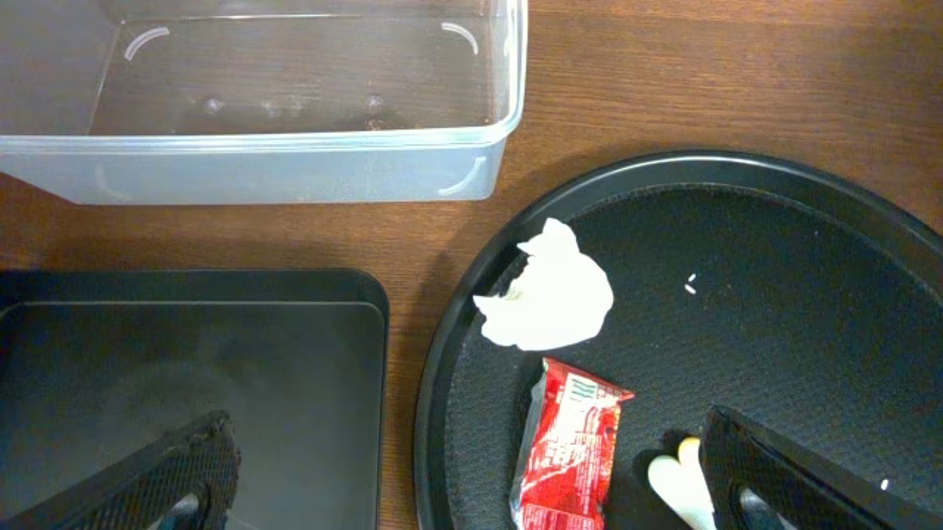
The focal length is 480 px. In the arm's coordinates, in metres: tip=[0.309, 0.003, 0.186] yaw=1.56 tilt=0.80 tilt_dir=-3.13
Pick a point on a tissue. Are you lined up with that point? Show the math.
Tissue: pixel (553, 287)
Where the gripper would land, going straight down: (477, 436)
Offset right in the picture ≈ 0.040 m
Offset up in the picture ≈ 0.075 m
Picture right, in the arm's axes = (cos(yaw), sin(yaw)) = (cos(1.56), sin(1.56)) = (0.011, 1.000)
Picture up, in the arm's axes = (-sin(yaw), cos(yaw)) = (-1.000, 0.011)
Move = offset right · picture right + offset up · picture up = 0.040 · (0.011, 1.000) + 0.075 · (-1.000, 0.011) = (-0.075, 0.041) m
Goal = tip + move = (0.309, 0.003) + (-0.075, 0.041) = (0.234, 0.044) m
Length of the move = √((-0.075)² + 0.041²) = 0.085 m
Lined up (within 0.02 m)? 0.085 ≥ 0.02, so no
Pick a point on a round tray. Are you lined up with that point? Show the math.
Round tray: pixel (825, 296)
Where the gripper would land, going straight down: (477, 436)
Offset right in the picture ≈ 0.221 m
Offset up in the picture ≈ 0.084 m
Picture right, in the arm's axes = (cos(yaw), sin(yaw)) = (cos(1.56), sin(1.56)) = (0.011, 1.000)
Picture up, in the arm's axes = (-sin(yaw), cos(yaw)) = (-1.000, 0.011)
Move = offset right · picture right + offset up · picture up = 0.221 · (0.011, 1.000) + 0.084 · (-1.000, 0.011) = (-0.082, 0.222) m
Goal = tip + move = (0.309, 0.003) + (-0.082, 0.222) = (0.227, 0.225) m
Length of the move = √((-0.082)² + 0.222²) = 0.237 m
Lined up (within 0.02 m)? 0.237 ≥ 0.02, so no
